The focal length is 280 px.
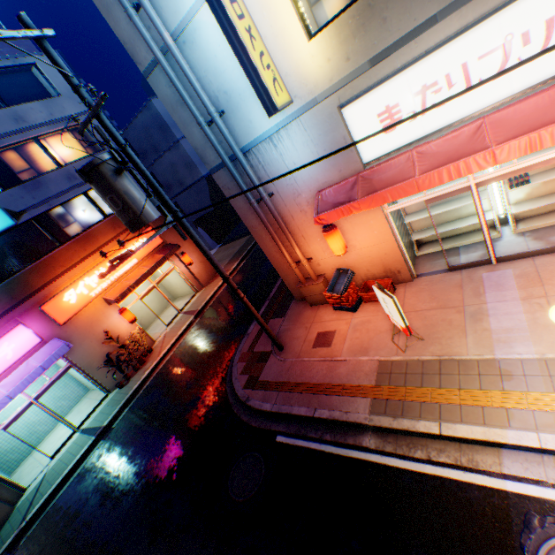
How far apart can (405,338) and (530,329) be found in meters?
2.44

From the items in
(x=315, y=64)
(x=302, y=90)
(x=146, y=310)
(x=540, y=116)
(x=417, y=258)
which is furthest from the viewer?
(x=146, y=310)

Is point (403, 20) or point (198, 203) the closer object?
point (403, 20)

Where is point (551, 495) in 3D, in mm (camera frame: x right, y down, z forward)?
(3894, 3089, 4020)

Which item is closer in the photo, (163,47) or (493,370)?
(493,370)

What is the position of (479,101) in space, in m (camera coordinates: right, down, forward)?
(4.07, -3.55, 5.68)

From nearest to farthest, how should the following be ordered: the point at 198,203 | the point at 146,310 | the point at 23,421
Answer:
the point at 23,421
the point at 146,310
the point at 198,203

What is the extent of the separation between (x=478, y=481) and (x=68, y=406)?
18.2 m

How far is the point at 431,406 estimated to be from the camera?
5.59 metres

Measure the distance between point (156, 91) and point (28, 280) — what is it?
10.1 meters

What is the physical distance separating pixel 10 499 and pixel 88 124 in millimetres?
14053

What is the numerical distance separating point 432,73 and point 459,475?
7.47 meters

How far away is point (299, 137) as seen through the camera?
7.30 m

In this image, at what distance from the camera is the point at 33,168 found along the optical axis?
44.8ft

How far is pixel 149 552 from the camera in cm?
662

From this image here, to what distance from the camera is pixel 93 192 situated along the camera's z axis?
15552 millimetres

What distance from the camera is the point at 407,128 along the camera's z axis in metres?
6.45

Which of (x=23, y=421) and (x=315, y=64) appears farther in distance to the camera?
(x=23, y=421)

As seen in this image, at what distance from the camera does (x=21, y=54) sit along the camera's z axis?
44.9 ft

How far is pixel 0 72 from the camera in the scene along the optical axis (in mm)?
13232

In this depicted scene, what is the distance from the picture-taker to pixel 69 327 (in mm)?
13270

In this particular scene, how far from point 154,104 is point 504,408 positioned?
24.1 metres

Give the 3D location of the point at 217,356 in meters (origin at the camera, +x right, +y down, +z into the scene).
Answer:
(-2.49, 3.30, 11.82)
